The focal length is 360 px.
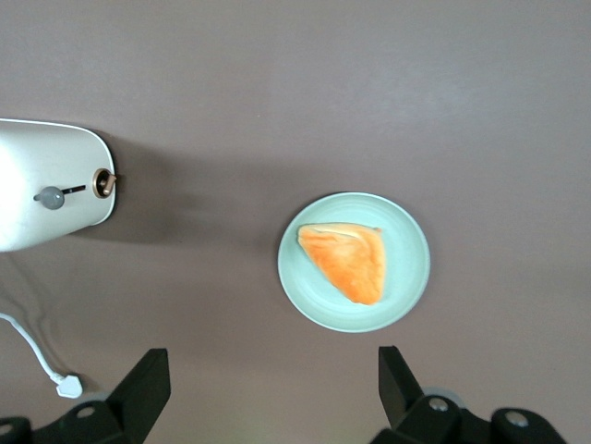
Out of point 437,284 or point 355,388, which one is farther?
point 355,388

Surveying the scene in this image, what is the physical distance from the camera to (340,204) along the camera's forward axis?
1.544 feet

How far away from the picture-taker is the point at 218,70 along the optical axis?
45.2 centimetres

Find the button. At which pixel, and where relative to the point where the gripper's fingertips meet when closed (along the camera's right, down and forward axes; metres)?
(51, 196), offset (-0.242, -0.080, 0.202)

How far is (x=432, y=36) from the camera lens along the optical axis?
1.375 feet

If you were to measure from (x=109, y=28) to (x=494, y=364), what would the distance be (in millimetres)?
703

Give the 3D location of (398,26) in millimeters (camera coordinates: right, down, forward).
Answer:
(118, -234, 420)

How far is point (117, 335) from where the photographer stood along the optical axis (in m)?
0.567

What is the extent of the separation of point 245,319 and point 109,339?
0.232m

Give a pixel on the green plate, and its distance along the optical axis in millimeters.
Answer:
(411, 278), 483 millimeters

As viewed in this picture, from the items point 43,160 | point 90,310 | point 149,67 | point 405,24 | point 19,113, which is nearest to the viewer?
point 43,160

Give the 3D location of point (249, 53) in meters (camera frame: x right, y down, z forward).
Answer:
(-0.062, -0.212, 0.443)

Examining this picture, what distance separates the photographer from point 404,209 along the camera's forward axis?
47.2 centimetres

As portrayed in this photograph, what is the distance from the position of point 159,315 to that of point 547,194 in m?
0.573

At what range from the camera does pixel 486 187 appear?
456 mm

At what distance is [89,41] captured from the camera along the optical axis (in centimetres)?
45.8

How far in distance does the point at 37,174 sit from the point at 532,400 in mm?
712

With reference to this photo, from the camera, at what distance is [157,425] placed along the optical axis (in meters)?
0.605

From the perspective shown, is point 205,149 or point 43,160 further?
point 205,149
